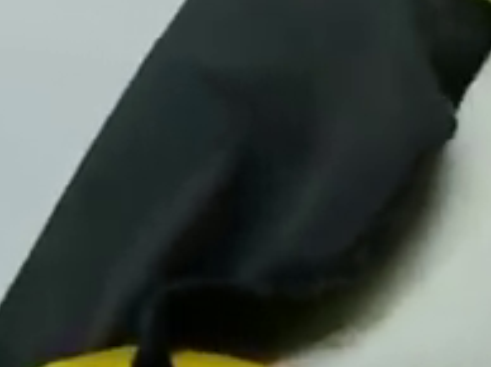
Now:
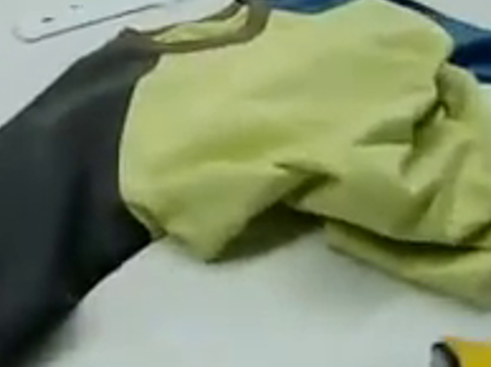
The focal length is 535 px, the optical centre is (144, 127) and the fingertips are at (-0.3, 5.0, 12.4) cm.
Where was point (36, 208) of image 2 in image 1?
out of view
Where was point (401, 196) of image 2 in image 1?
out of view
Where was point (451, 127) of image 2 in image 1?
out of view
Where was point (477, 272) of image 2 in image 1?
out of view
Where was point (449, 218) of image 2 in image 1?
out of view
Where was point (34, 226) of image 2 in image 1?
[352, 25]
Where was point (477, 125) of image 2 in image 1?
out of view
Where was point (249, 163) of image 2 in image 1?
out of view
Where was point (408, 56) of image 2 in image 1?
out of view
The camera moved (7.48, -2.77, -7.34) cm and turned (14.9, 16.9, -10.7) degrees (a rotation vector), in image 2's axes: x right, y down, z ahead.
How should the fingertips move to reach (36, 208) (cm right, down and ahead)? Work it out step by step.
In image 1: out of view, so can't triangulate
Estimated depth ≈ 27.1 cm
Right of the camera ≈ -5.6 cm
Down from the camera ≈ 4.2 cm
Offset = (right, down, depth) - fingertips = (-5.6, 4.2, 27.1) - (-0.3, 5.0, 12.4) = (-5.3, -0.8, 14.7) cm
Between the fingers? no
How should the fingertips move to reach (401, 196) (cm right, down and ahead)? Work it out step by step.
In image 1: out of view, so can't triangulate
Estimated depth ≈ 21.0 cm
Right of the camera ≈ 11.1 cm
Down from the camera ≈ 3.0 cm
Offset = (right, down, depth) - fingertips = (11.1, 3.0, 21.0) - (-0.3, 5.0, 12.4) = (11.4, -2.0, 8.6) cm
Between the fingers? no
